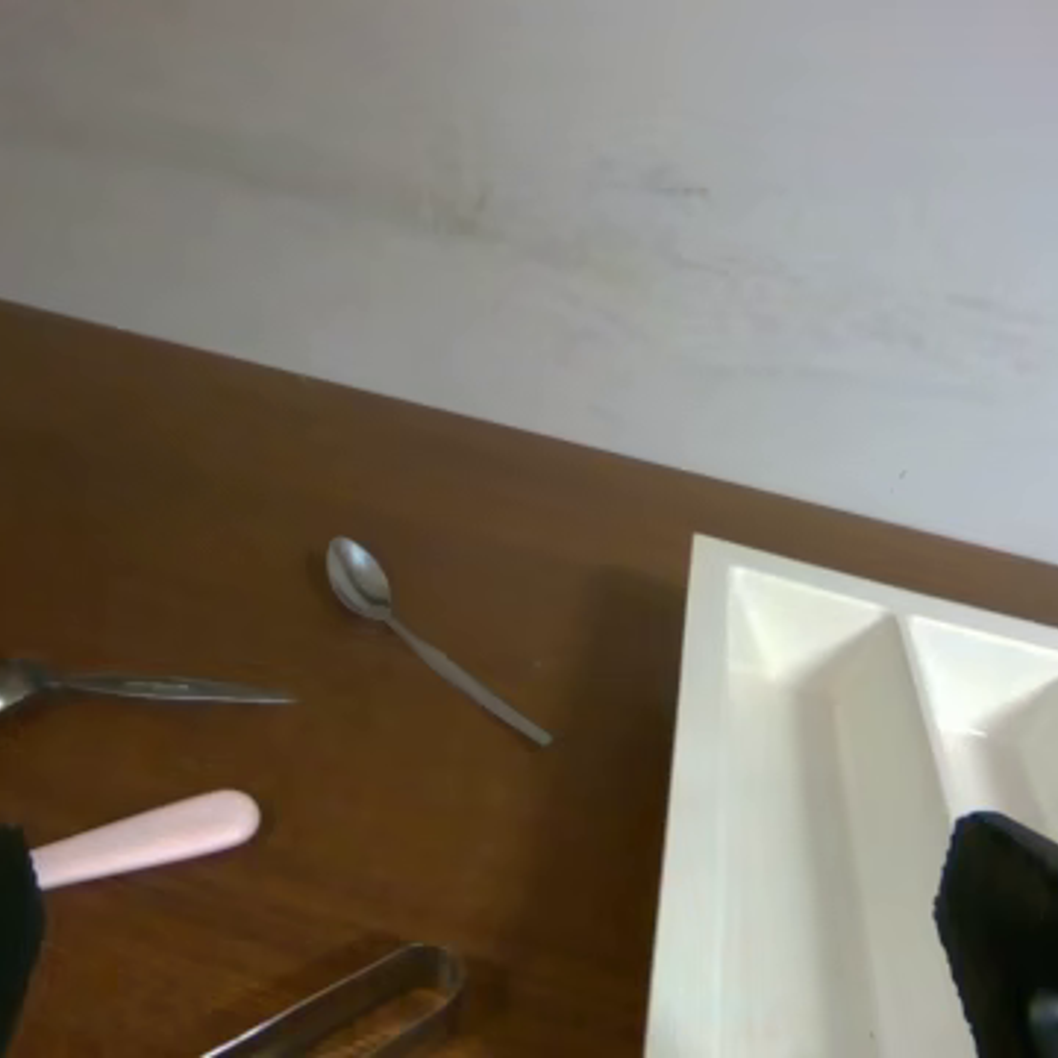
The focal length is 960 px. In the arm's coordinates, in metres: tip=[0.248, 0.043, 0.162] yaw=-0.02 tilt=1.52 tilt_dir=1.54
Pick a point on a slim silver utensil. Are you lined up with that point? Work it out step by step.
Slim silver utensil: at (360, 583)
Going straight down, the gripper lands: below the image
Offset right in the image ~ -0.033 m
Offset up in the image ~ 0.304 m
Image right, in the arm's axes = (cos(yaw), sin(yaw)) = (cos(-0.02), sin(-0.02)) = (1.000, -0.020)
Image up, in the arm's axes = (-sin(yaw), cos(yaw)) = (0.020, 1.000)
Move = offset right * image right + offset up * image up = -0.033 * (1.000, -0.020) + 0.304 * (0.020, 1.000) = (-0.027, 0.305) m
Goal = tip + move = (0.248, 0.043) + (-0.027, 0.305) = (0.221, 0.348) m
Length of the move = sqrt((-0.027)**2 + 0.305**2) = 0.306 m
Lined up (within 0.02 m)? 0.306 >= 0.02, so no
